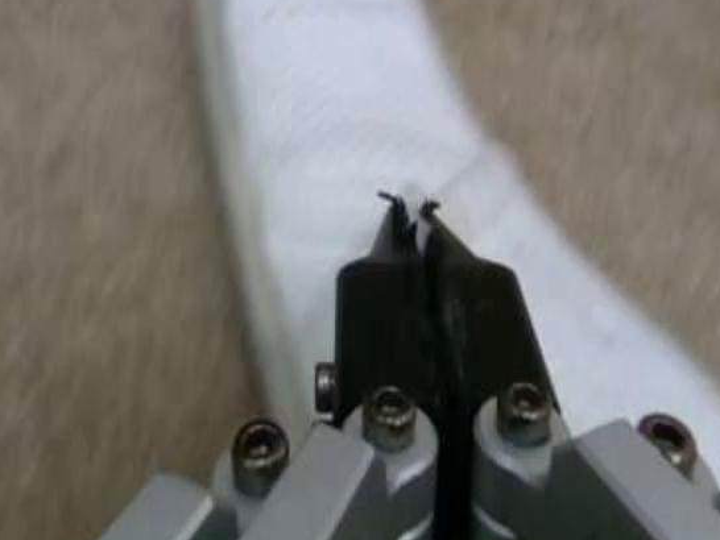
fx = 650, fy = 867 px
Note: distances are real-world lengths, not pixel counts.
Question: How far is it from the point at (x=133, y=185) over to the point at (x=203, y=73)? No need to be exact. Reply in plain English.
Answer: approx 41 mm

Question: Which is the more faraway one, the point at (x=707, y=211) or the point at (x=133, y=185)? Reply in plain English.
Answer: The point at (x=707, y=211) is farther.

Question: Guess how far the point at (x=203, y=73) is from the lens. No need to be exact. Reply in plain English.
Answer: The depth is 192 mm.

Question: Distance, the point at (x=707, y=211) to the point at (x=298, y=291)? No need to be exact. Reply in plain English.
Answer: Roughly 168 mm in a straight line.

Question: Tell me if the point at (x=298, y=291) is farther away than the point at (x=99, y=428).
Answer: Yes

